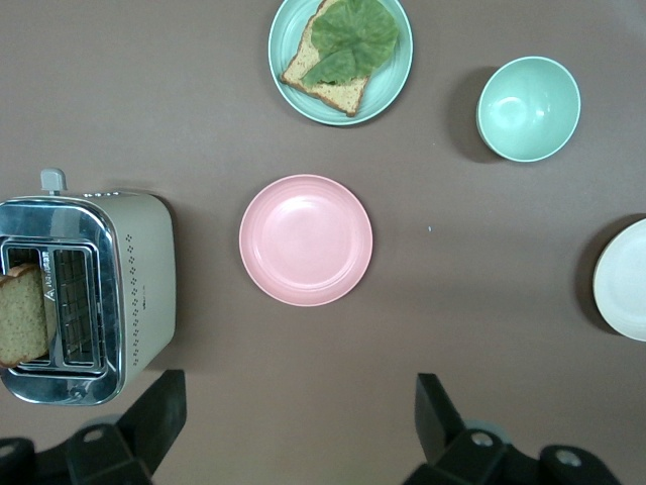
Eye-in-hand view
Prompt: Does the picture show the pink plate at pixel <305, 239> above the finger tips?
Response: yes

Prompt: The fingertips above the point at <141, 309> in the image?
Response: no

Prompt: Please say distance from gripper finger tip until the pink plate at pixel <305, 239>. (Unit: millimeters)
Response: 445 millimeters

